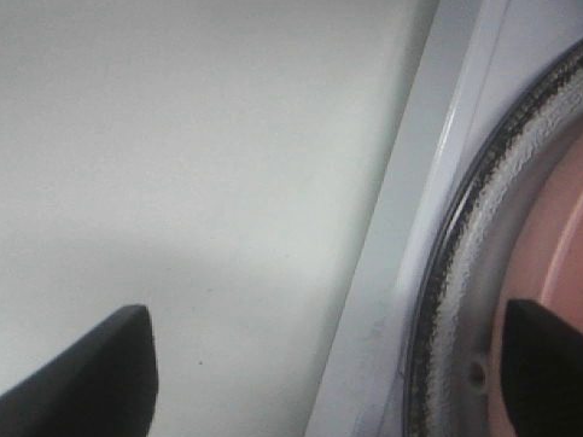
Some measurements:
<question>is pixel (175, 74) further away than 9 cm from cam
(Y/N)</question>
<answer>Y</answer>
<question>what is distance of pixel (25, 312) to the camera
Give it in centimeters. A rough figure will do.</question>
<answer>It's roughly 19 cm from the lens.</answer>
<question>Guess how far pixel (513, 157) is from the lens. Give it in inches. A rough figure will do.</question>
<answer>Its depth is about 7 in.</answer>
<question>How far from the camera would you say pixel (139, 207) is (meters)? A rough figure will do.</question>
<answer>It's 0.20 m away.</answer>
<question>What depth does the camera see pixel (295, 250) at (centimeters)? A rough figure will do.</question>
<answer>21 cm or so.</answer>
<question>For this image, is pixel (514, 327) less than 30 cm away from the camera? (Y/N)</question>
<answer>Y</answer>
